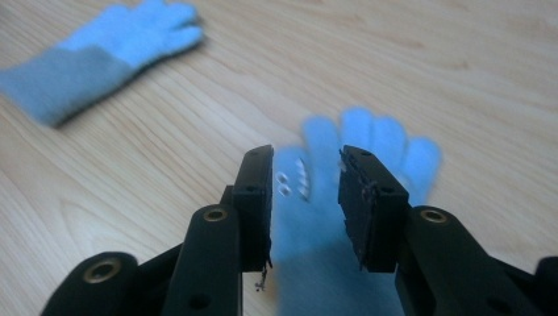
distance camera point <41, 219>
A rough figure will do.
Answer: It's roughly 0.15 m from the lens.
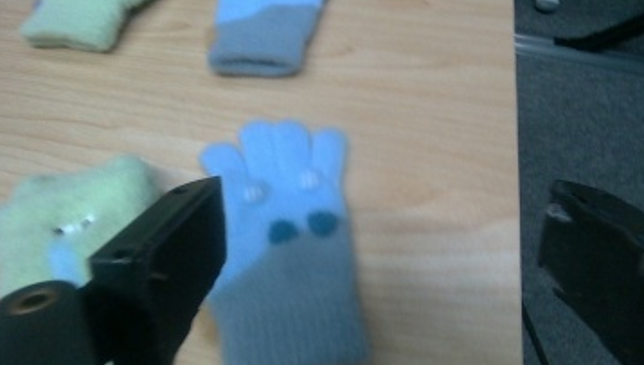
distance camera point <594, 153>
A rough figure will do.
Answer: It's roughly 0.96 m from the lens.
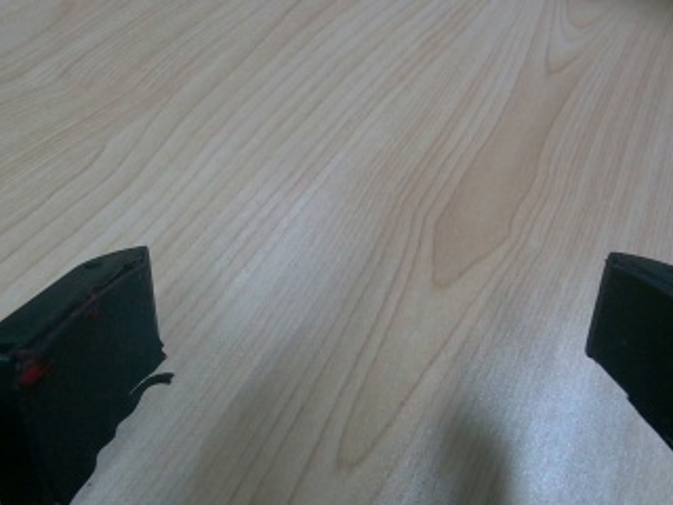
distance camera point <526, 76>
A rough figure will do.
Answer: It's roughly 0.20 m from the lens.
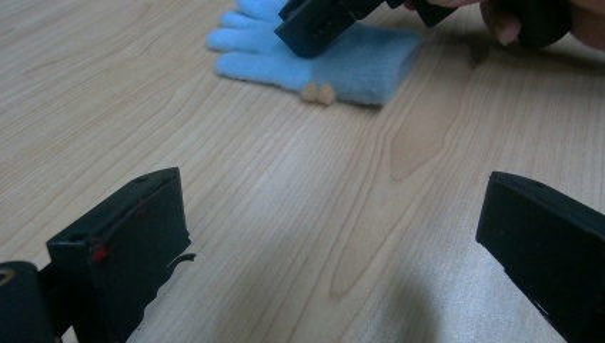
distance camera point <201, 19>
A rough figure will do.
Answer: It's roughly 0.22 m from the lens.
